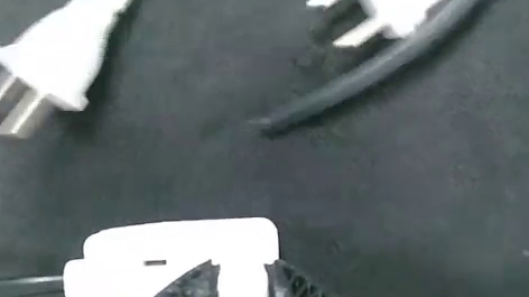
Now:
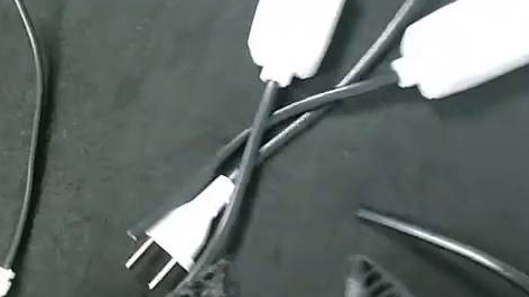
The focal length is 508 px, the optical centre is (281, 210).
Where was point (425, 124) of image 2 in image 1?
out of view
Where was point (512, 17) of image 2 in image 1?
out of view
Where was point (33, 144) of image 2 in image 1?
out of view
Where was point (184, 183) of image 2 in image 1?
out of view
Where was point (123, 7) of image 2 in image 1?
out of view
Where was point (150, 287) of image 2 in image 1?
[330, 50]
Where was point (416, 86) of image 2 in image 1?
out of view
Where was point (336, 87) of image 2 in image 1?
out of view
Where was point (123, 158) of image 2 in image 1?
out of view
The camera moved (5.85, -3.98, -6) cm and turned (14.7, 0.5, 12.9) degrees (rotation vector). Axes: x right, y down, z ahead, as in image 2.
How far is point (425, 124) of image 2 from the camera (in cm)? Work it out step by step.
Match in image 1: out of view, so can't triangulate
Estimated depth ≈ 20.7 cm
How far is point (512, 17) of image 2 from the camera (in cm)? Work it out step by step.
Match in image 1: out of view, so can't triangulate
Estimated depth ≈ 18.9 cm
